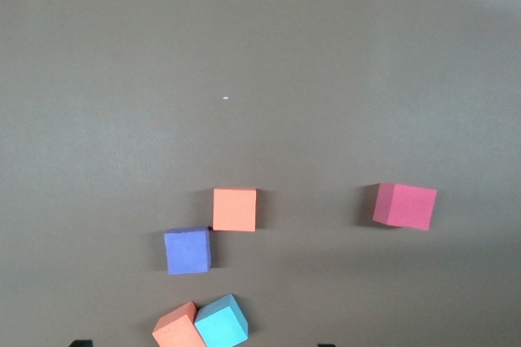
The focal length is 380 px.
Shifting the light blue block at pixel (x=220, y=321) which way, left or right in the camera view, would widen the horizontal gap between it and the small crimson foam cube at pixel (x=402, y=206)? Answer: left
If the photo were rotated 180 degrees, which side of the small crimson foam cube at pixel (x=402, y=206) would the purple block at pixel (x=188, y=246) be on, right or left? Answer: right
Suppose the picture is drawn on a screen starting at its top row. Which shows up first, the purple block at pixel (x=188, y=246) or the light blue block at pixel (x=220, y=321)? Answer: the purple block
